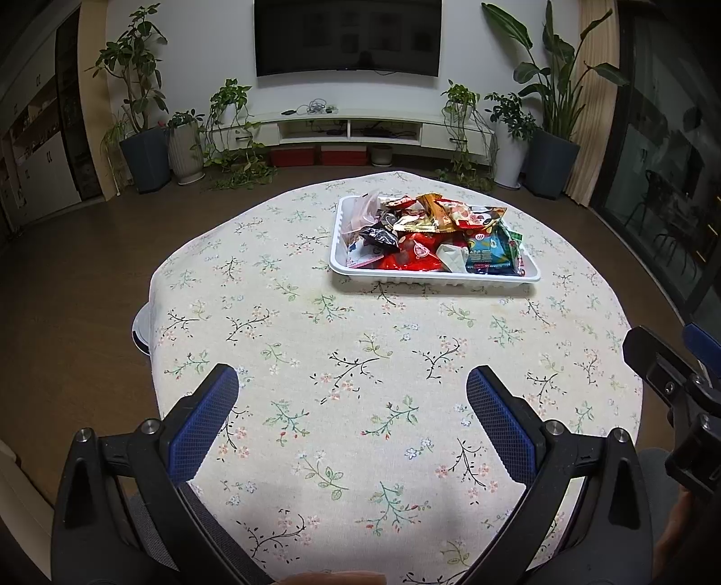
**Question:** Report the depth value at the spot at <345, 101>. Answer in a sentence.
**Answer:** The distance from the camera to the spot at <345, 101> is 175.8 centimeters.

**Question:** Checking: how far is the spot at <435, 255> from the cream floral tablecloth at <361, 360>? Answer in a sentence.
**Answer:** The real-world distance between the spot at <435, 255> and the cream floral tablecloth at <361, 360> is approximately 15.2 centimeters.

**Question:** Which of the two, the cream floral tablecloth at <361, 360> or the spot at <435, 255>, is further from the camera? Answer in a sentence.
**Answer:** Comparing the spot at <435, 255> and the cream floral tablecloth at <361, 360>, the more distant object is the spot at <435, 255>.

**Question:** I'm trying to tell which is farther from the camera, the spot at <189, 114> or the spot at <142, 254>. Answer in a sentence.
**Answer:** Seen from the camera, of the spot at <189, 114> and the spot at <142, 254> the further one is the spot at <189, 114>.

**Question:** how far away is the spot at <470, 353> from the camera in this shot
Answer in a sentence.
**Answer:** The image puts the spot at <470, 353> at a depth of 26.3 centimeters.

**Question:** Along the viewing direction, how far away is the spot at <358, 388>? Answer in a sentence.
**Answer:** The spot at <358, 388> sits 23.8 centimeters from the camera.

